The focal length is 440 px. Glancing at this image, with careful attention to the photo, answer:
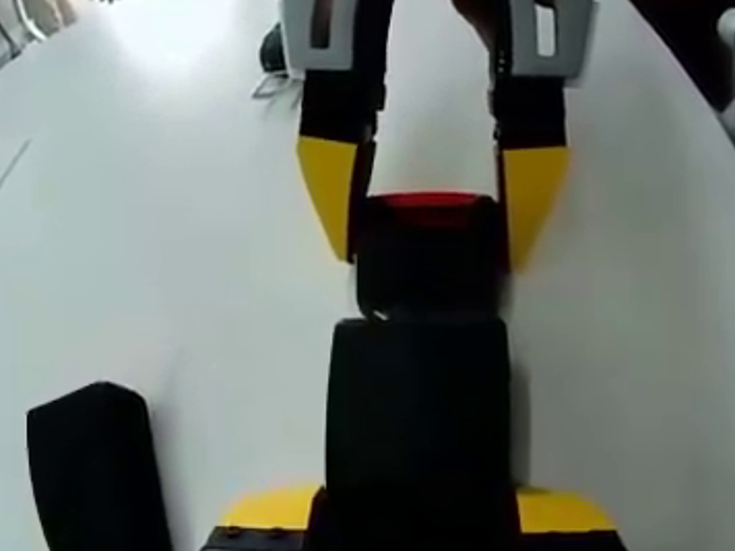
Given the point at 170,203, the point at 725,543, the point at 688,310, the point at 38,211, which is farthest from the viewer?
the point at 38,211

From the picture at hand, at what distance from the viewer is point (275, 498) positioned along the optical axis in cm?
9.6

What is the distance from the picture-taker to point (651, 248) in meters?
0.157

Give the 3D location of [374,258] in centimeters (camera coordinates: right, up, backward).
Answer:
(0.2, 0.6, -14.8)

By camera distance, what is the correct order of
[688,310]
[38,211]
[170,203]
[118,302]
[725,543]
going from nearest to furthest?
[725,543], [688,310], [118,302], [170,203], [38,211]

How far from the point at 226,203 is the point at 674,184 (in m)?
0.223

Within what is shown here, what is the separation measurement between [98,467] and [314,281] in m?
0.110

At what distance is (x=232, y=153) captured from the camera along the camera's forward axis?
0.758 feet

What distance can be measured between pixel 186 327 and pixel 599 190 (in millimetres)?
192

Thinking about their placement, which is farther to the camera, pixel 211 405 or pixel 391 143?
pixel 391 143

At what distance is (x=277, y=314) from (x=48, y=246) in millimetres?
182

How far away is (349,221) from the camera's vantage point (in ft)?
0.506

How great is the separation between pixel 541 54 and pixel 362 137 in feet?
0.211

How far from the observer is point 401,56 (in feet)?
0.854

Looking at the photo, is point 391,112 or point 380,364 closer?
point 380,364

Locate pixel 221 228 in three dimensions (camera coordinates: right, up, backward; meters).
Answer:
(-0.070, 0.023, -0.201)

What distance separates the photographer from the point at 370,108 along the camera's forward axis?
0.139m

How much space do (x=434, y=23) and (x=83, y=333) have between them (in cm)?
30.1

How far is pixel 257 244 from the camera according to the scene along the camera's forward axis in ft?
0.627

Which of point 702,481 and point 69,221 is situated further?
point 69,221

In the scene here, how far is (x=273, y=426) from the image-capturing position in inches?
5.74

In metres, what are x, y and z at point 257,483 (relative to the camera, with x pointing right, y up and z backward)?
(-0.039, -0.071, -0.135)

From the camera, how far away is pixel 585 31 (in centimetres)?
10.8
